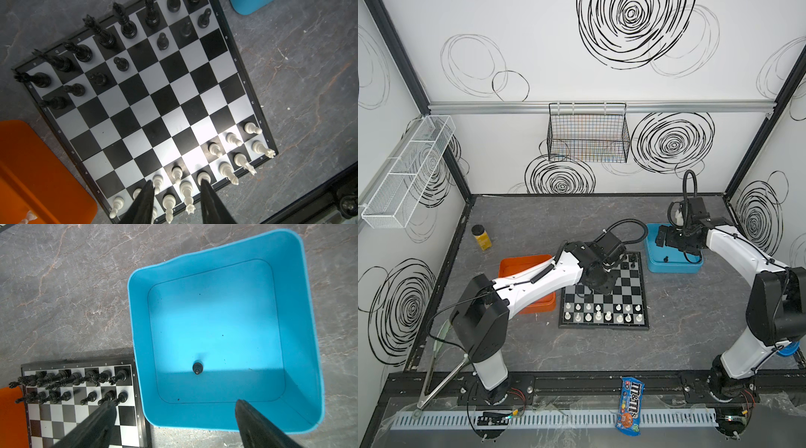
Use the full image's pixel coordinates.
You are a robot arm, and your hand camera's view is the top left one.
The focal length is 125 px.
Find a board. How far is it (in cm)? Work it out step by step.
Pixel: (164, 101)
Endpoints: (68, 154), (241, 60)
Size in the image = sqrt((241 - 68)**2 + (154 - 60)**2) = 197 px
True size ~ 27.8 cm
Distance = focal length * true size / size in the image = 125 * 27.8 / 197 = 17.6 cm
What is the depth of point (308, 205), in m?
0.24
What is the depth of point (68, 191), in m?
0.18
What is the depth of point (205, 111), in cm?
18.5
